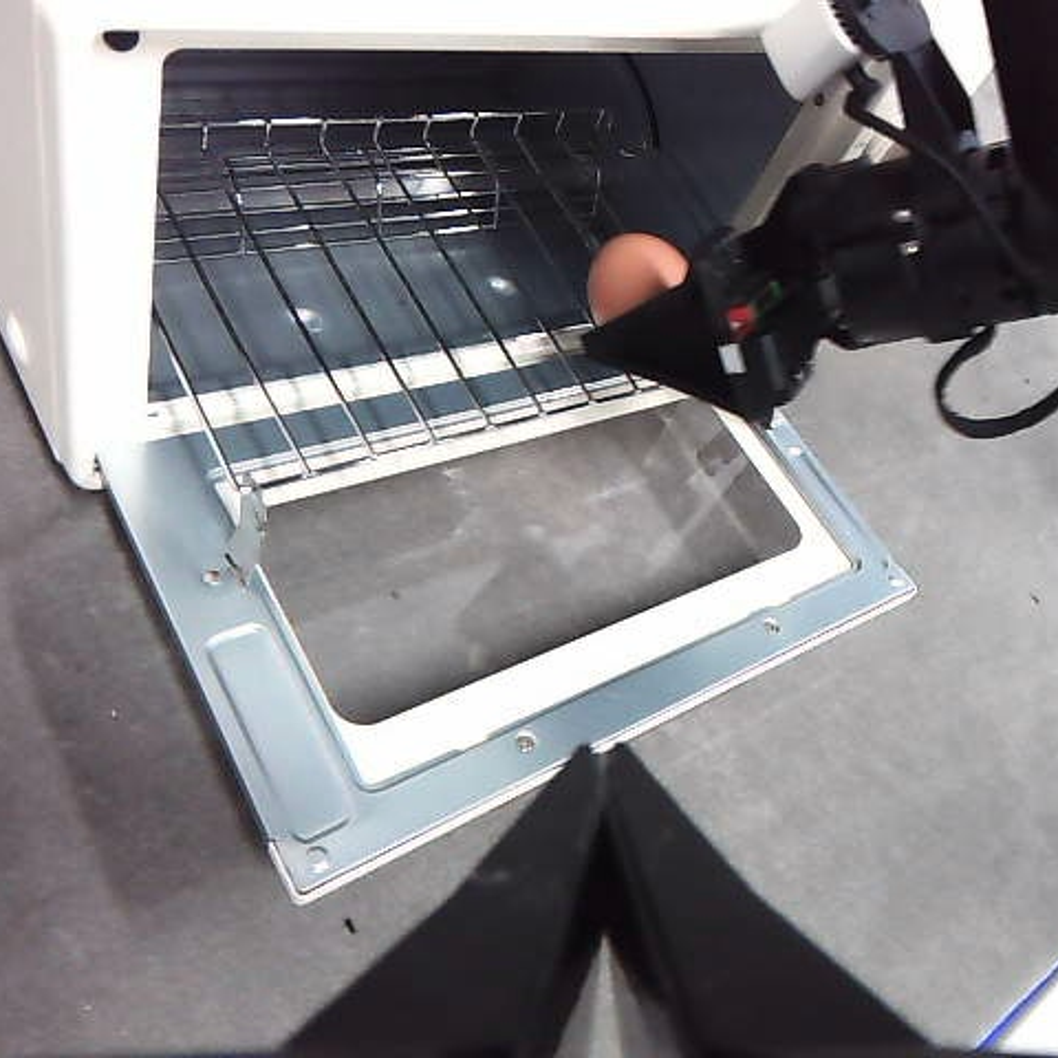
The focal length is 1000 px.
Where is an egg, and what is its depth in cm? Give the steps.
Pixel: (640, 265)
Endpoints: (588, 291), (674, 246)
Apparent size = √((674 - 588)² + (291 - 246)²) = 97 px
Actual size ≈ 4.1 cm
Distance = focal length · actual size / apparent size = 1000 · 4.1 / 97 = 42.3 cm
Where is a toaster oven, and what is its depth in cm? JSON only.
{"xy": [283, 241], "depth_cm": 44.6}
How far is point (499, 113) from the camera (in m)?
0.512
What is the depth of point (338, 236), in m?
0.459
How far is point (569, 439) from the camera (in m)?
0.477
